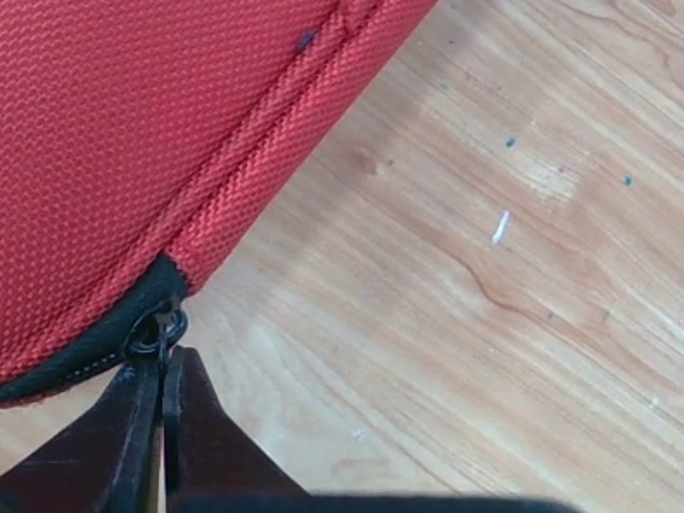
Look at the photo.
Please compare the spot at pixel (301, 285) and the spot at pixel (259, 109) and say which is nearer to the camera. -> spot at pixel (259, 109)
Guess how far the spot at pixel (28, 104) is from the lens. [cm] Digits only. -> 11.1
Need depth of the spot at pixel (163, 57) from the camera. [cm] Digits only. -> 12.2
